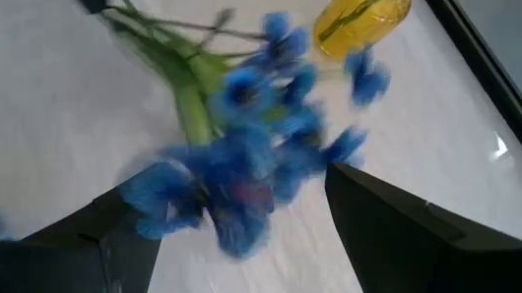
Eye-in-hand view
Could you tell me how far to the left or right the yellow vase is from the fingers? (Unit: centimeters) 12.8 to the right
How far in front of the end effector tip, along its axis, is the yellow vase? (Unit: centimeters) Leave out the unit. 22.1
